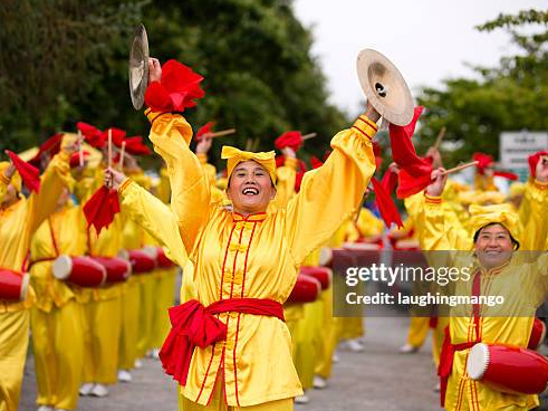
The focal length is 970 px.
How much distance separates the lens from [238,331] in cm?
478

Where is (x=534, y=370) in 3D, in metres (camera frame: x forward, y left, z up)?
(5.69, -1.52, -0.96)

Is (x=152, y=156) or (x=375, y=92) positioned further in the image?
(x=152, y=156)

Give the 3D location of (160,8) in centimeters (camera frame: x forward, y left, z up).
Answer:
(1853, 216, 374)

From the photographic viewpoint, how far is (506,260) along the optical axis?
19.9ft

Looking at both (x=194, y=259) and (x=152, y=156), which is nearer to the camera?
(x=194, y=259)

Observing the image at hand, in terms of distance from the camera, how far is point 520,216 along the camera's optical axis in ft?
25.0

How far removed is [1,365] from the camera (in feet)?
25.5

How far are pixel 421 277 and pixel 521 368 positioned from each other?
258 cm

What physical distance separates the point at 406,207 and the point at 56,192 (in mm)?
3018

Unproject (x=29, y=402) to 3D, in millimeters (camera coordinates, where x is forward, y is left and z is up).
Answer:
(9622, 2415, -1947)

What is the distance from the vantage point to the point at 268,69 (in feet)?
79.5

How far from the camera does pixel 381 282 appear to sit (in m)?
10.1

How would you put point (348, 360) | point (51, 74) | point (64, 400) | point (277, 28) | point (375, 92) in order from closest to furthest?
1. point (375, 92)
2. point (64, 400)
3. point (51, 74)
4. point (348, 360)
5. point (277, 28)

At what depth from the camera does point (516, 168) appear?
1452cm

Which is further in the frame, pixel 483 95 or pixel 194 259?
pixel 483 95

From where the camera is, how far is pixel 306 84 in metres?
34.7

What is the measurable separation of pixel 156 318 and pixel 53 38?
428cm

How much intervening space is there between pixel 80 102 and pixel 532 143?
733 centimetres

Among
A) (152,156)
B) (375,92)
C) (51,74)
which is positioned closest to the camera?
(375,92)

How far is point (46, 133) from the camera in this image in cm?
1596

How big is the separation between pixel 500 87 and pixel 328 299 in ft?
40.8

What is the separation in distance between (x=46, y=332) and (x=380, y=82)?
5.22 m
